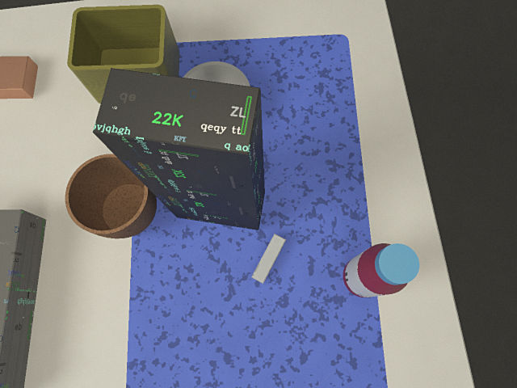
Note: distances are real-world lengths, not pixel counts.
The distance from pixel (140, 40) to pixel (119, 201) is 19 cm.
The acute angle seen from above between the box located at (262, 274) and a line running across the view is 62°.
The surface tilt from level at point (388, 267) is 0°.
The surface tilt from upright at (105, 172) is 6°.
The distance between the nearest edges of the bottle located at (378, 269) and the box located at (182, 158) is 10 cm.
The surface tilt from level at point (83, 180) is 88°.
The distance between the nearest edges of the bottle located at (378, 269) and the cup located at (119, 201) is 20 cm.
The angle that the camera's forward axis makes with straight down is 15°.
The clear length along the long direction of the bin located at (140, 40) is 9 cm.
